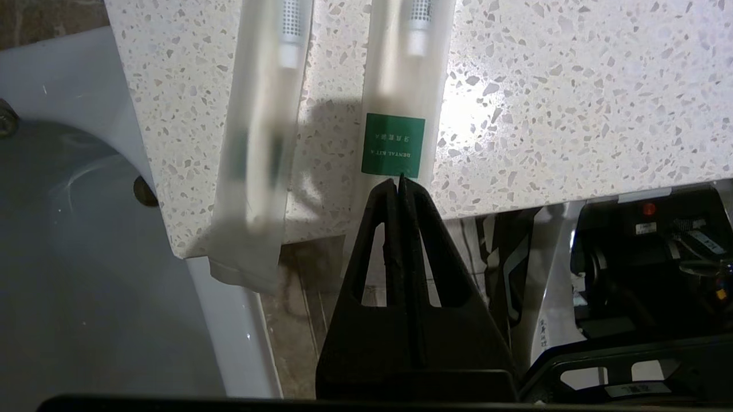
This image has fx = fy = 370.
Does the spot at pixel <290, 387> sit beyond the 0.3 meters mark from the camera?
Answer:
Yes.
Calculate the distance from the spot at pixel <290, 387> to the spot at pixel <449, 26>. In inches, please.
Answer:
Looks like 21.9 inches.
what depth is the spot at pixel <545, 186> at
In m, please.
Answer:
The depth is 0.182 meters.
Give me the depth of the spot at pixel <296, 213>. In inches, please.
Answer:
Roughly 7.8 inches from the viewpoint.
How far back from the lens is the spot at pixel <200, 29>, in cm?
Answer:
Roughly 18.4 centimeters.
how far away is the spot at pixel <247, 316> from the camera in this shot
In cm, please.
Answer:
Its depth is about 49.9 centimeters.
